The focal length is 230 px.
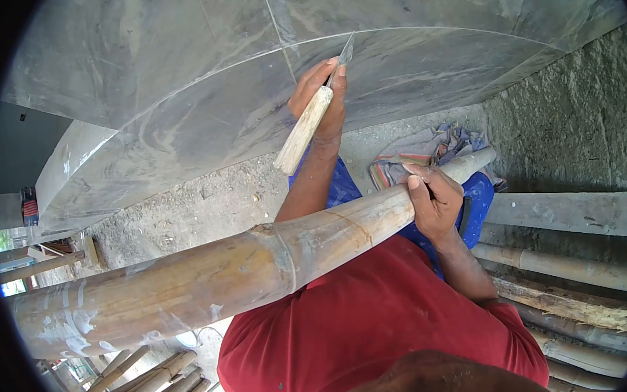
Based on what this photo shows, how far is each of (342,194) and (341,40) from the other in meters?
0.430

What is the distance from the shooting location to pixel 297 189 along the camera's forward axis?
381mm

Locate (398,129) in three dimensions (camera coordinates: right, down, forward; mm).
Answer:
(338, -267, 835)

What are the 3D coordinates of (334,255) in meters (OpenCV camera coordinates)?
(0.018, 0.053, 0.196)

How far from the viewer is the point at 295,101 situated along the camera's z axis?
0.956ft

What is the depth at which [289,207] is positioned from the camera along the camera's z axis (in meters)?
0.391

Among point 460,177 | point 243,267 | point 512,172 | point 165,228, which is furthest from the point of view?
point 165,228

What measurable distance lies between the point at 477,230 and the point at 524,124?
0.467 metres

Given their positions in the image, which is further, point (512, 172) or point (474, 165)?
point (512, 172)

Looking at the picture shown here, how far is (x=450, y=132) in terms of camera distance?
761mm

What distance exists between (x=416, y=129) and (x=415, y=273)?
70.0cm

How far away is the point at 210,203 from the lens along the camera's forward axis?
0.937 meters

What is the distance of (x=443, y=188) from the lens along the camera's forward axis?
251 millimetres

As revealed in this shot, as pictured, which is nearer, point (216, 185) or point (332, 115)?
point (332, 115)

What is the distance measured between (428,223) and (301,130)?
0.202 m

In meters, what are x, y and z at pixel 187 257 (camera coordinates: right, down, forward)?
(-0.091, 0.044, 0.138)

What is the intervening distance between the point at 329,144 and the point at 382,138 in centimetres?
58.2

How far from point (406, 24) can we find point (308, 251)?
1.020ft

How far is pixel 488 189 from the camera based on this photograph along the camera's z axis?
0.518m

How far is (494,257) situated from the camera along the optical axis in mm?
513

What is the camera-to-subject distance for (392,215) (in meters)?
0.247

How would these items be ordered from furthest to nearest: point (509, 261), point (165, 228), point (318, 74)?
point (165, 228), point (509, 261), point (318, 74)

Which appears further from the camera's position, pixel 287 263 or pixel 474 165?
pixel 474 165
